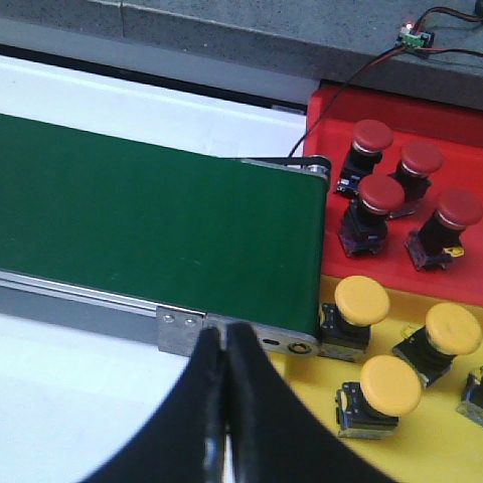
Do you know how wide the yellow-capped button at 453,329 is? Give it in centimetres.

~3.7 centimeters.

In terms of depth, which comes first from the camera: the yellow button at 390,386 or the yellow tray?

The yellow button.

